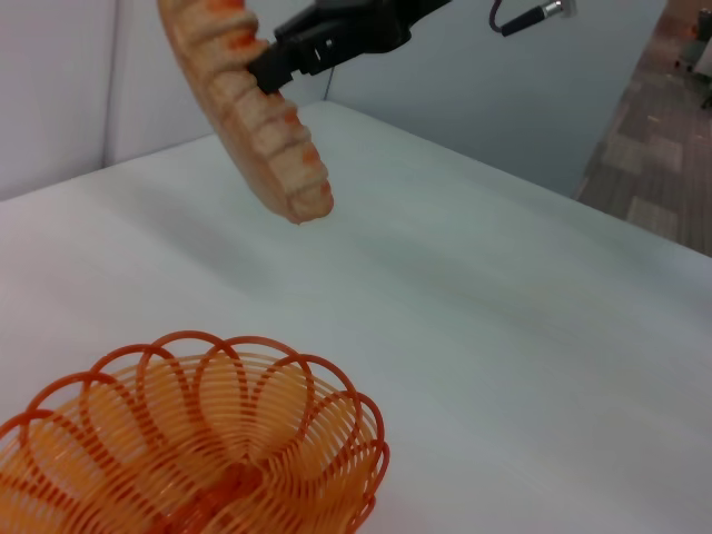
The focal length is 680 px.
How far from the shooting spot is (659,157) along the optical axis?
340.3cm

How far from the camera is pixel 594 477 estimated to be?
1.274 ft

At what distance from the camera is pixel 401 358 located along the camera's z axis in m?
0.43

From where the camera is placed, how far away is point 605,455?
16.06 inches

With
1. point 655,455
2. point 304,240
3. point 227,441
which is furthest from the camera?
point 304,240

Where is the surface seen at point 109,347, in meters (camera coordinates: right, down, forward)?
(-0.131, 0.042, 0.373)

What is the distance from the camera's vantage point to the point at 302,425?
336 mm

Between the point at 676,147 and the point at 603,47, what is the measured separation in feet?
10.94

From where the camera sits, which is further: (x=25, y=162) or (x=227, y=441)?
(x=25, y=162)

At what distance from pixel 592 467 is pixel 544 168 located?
0.49 metres

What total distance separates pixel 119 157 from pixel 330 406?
33.0 cm

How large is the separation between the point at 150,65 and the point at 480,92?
1.359 ft

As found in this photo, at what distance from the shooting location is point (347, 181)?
663 millimetres

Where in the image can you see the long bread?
[249,106]

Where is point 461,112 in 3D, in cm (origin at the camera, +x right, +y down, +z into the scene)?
(13.6, -19.2, 82.6)

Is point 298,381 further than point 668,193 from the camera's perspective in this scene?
No

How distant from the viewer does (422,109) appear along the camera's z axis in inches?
33.18

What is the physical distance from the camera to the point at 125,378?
304 mm
